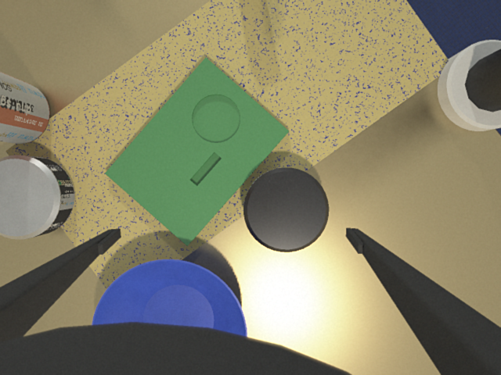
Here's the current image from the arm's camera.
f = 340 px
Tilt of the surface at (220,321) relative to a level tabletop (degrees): 43
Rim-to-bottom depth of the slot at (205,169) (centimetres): 0.6
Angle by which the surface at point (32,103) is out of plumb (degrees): 0
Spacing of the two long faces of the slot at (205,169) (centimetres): 1.0
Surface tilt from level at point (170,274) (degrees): 45
